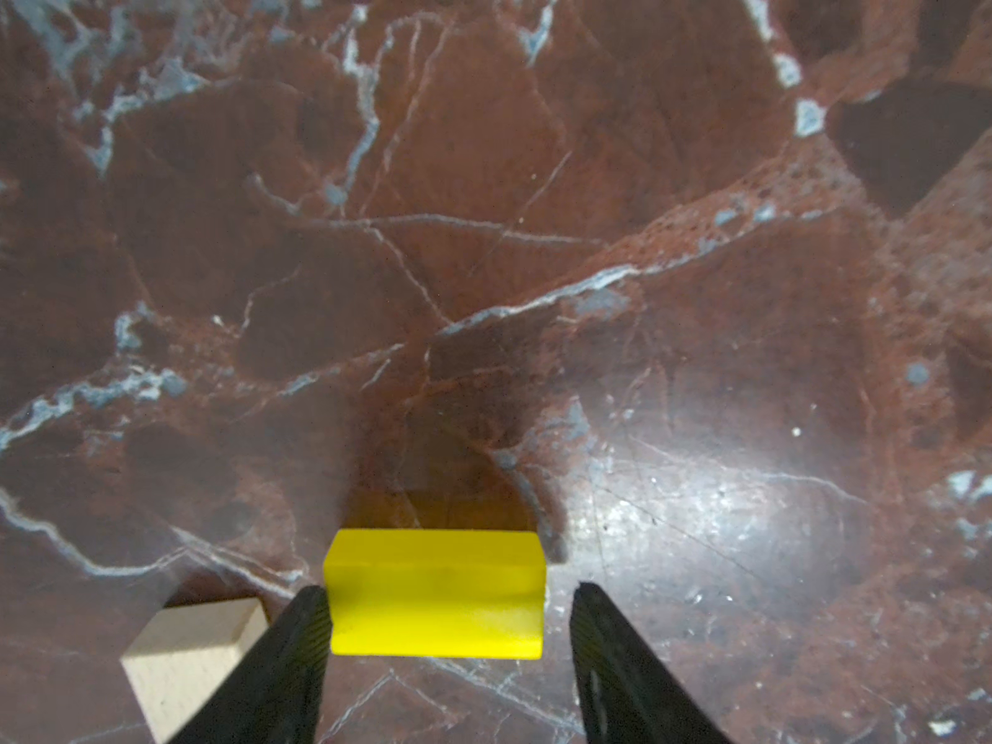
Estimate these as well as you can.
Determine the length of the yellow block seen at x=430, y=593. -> 4.8 cm
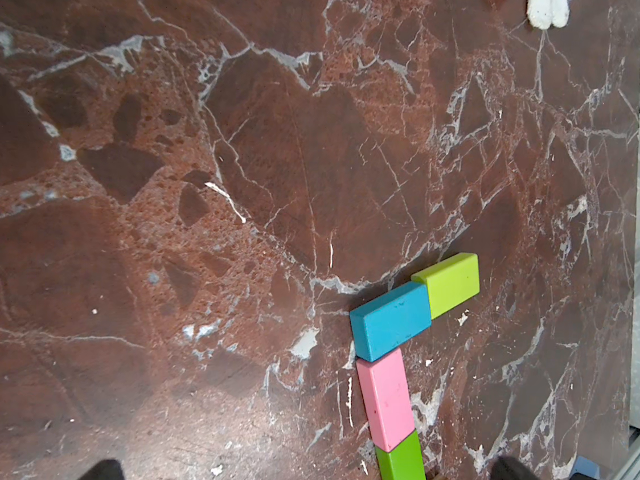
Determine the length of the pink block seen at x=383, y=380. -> 6.0 cm
